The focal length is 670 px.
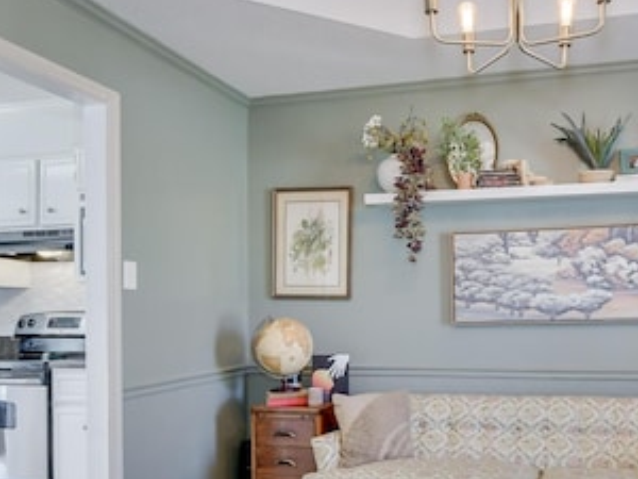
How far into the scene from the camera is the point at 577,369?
361 centimetres

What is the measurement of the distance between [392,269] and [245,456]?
150 cm

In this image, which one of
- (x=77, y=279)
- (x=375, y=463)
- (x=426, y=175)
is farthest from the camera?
(x=77, y=279)

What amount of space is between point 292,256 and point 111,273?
52.7 inches

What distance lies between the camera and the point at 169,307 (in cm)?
370

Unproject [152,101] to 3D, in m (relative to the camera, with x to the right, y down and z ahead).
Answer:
(-0.81, -0.68, 3.68)

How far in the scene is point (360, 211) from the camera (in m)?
4.25

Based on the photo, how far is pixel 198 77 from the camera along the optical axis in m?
4.10

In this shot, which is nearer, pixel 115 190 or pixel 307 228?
pixel 115 190

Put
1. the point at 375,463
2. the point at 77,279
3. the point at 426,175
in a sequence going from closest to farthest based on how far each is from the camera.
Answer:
the point at 375,463
the point at 426,175
the point at 77,279

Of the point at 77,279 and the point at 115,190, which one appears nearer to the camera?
the point at 115,190

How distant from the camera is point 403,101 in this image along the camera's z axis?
165 inches

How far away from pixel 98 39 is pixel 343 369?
2.14 meters

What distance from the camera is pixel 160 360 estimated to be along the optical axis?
3612mm

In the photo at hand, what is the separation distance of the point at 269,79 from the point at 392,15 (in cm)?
103

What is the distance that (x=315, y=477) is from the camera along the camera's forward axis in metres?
3.20

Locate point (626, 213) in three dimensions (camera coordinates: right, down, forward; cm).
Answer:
(173, -15, 359)

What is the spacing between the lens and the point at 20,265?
507 cm

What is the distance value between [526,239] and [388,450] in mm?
1442

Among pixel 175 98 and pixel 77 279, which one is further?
pixel 77 279

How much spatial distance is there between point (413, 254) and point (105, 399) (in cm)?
188

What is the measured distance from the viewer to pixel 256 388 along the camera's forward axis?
4361 millimetres

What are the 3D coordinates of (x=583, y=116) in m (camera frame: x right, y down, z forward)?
(1.53, -0.71, 3.75)
